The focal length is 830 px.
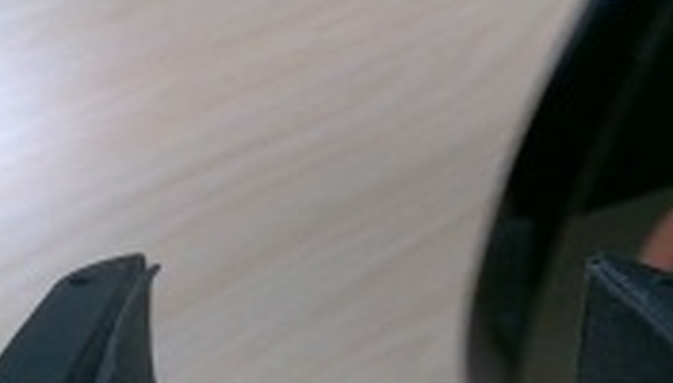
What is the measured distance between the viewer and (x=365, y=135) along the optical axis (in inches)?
14.23

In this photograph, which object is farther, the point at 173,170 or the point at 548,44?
the point at 548,44

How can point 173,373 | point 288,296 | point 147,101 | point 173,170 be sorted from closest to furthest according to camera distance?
point 173,373, point 288,296, point 173,170, point 147,101

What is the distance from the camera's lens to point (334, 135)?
1.176ft

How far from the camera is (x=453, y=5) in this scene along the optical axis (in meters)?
0.469

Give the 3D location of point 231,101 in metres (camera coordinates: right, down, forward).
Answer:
(-0.047, -0.039, 0.368)

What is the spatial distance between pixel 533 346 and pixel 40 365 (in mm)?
87

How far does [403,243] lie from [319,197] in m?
0.039

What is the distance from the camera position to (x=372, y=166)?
0.345 metres

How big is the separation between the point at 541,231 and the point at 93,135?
23.9 centimetres

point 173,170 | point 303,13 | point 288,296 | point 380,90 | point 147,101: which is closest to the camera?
point 288,296

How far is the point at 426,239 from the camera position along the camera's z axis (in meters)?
0.314

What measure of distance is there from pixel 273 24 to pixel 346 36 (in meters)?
0.037

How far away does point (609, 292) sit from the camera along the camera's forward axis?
9.2 cm

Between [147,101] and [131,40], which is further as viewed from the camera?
[131,40]

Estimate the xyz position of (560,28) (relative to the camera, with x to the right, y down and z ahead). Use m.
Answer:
(0.120, -0.087, 0.465)

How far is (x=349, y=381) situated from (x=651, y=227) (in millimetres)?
129

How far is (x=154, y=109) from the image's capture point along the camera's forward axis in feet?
1.163

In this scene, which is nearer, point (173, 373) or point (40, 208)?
point (173, 373)

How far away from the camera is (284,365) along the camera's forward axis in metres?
0.258

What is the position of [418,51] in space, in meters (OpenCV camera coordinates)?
(0.040, -0.069, 0.424)

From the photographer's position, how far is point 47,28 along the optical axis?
393 millimetres

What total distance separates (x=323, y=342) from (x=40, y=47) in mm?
207
